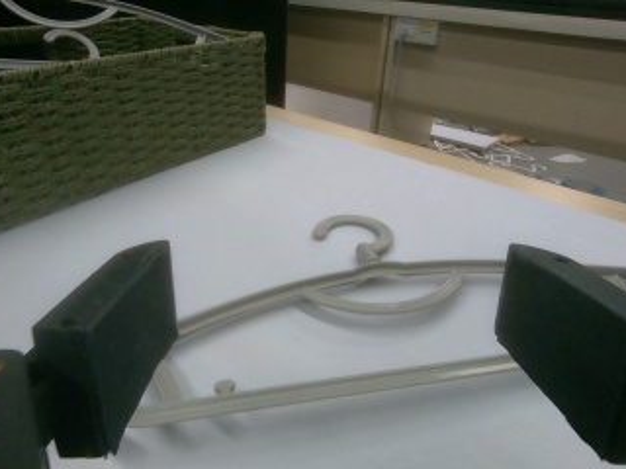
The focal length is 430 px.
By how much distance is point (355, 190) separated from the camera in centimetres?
43.3

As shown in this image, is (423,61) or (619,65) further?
(423,61)

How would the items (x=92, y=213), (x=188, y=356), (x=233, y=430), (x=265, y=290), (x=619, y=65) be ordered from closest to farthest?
(x=233, y=430) → (x=188, y=356) → (x=265, y=290) → (x=92, y=213) → (x=619, y=65)

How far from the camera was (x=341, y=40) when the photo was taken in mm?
1897

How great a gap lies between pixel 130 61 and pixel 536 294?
40.1cm

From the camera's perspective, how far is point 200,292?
29.4cm

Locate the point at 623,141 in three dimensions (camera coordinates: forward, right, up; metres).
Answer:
(1.487, 1.060, 0.318)

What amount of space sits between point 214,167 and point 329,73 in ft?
5.58

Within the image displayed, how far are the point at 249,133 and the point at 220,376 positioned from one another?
1.195 feet

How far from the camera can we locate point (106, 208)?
384 mm

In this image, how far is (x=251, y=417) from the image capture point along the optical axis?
0.707 ft

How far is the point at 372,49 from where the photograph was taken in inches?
72.07

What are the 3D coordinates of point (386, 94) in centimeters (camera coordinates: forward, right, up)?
(189.1, 32.2, 61.8)

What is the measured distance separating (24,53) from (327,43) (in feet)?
5.34

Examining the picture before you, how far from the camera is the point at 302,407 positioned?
0.22 meters

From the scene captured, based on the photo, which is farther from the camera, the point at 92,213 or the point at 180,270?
the point at 92,213

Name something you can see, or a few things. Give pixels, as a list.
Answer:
- beige hanger (372, 284)

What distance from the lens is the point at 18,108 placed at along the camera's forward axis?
1.064 ft
